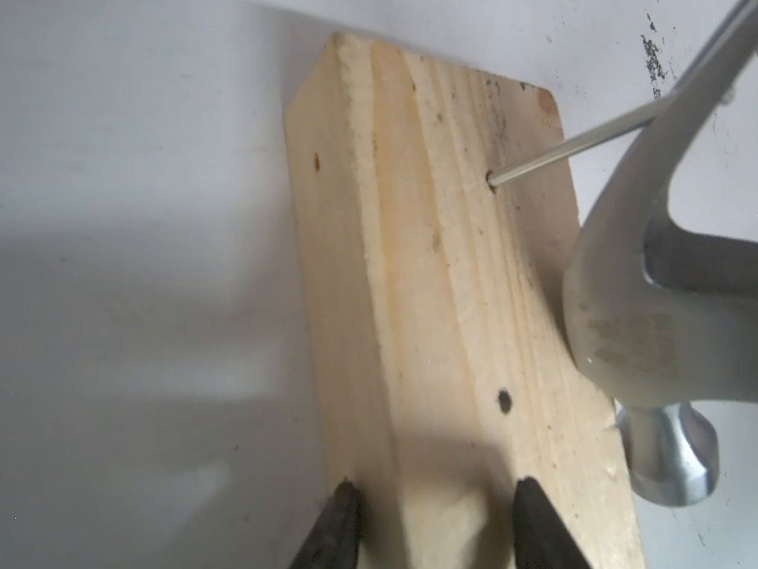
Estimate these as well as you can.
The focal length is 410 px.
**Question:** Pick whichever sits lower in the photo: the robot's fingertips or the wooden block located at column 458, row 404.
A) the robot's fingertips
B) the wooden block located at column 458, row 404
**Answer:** A) the robot's fingertips

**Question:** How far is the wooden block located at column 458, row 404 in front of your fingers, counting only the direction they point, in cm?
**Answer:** 0.6cm.

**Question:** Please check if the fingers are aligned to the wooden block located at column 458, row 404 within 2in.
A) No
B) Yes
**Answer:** B) Yes

